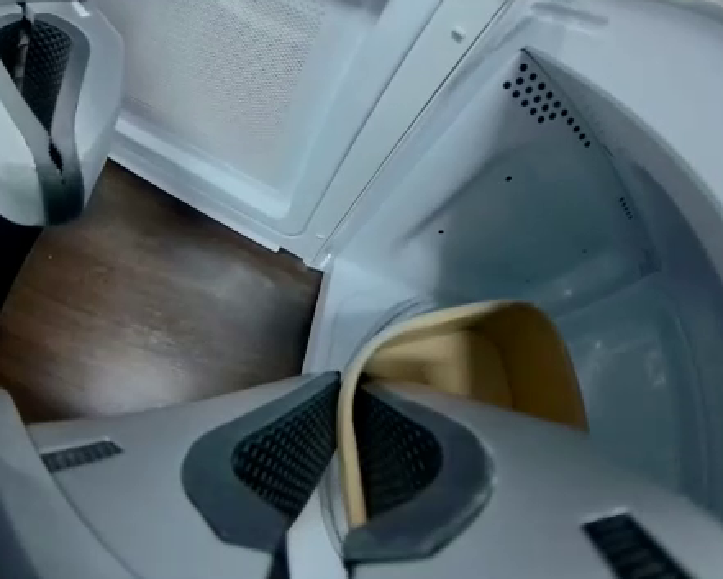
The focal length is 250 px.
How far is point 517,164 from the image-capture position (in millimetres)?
117

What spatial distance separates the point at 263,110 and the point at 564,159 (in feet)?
0.57

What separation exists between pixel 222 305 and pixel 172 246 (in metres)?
0.07

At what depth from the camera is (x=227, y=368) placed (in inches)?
6.80

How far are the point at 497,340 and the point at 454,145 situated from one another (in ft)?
0.36

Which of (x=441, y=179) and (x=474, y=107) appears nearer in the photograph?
(x=474, y=107)

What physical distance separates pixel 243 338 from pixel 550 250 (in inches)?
10.34

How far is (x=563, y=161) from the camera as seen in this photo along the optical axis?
10.3cm

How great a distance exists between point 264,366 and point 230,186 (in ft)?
0.47

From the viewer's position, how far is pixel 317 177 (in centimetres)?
14.1

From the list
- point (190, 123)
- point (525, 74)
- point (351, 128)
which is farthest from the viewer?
point (190, 123)

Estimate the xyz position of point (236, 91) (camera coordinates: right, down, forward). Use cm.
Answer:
(-7.4, -11.5, 10.8)

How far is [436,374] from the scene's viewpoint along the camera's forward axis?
135 mm

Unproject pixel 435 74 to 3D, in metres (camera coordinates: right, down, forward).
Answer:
(0.032, -0.088, 0.078)

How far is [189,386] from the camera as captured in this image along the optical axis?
155mm

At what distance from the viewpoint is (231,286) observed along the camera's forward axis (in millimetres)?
193

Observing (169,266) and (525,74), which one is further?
(169,266)

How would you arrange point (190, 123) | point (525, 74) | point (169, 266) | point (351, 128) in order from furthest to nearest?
point (169, 266), point (190, 123), point (351, 128), point (525, 74)

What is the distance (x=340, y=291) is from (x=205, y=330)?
0.11 meters

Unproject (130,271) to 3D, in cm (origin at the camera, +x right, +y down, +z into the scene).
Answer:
(-18.5, -0.9, 15.4)

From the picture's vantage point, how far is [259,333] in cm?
19.3

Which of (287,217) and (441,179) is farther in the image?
(287,217)

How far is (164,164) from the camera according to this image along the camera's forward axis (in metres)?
0.15
